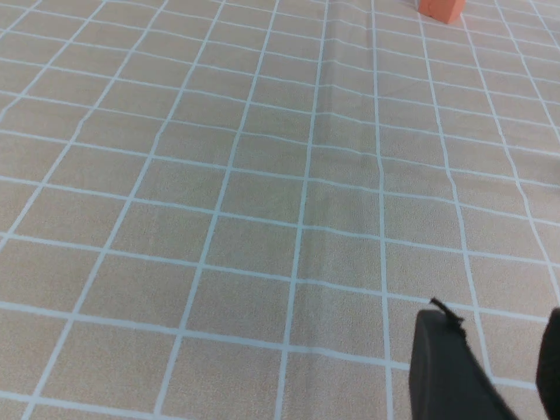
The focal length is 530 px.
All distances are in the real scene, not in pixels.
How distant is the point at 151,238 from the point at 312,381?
115 mm

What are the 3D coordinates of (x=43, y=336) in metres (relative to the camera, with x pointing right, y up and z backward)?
(-0.104, -0.056, -0.234)

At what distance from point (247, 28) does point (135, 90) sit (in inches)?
5.64

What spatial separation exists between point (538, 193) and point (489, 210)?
0.049 metres

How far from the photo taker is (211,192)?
32.0cm

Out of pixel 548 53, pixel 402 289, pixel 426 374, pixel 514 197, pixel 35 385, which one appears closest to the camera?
pixel 426 374

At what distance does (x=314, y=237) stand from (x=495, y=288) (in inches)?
4.16

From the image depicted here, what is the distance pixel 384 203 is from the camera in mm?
334

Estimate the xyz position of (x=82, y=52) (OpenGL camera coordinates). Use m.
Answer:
(-0.153, 0.122, -0.417)

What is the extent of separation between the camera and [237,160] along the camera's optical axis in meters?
0.346

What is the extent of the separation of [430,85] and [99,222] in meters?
0.306

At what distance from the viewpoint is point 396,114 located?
41.6 cm

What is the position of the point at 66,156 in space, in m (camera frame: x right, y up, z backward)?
(-0.130, 0.032, -0.326)

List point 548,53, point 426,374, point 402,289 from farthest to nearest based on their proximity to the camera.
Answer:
point 548,53 → point 402,289 → point 426,374

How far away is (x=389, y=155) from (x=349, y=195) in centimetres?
6.0

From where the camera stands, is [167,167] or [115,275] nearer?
[115,275]

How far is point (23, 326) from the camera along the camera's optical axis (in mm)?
237

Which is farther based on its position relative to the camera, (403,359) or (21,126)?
(21,126)

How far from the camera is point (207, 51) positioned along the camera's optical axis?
442 millimetres

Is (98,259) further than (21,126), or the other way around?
(21,126)

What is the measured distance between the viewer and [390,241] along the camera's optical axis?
0.310 meters

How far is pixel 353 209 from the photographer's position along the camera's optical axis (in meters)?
0.326

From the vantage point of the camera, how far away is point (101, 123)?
1.162 ft
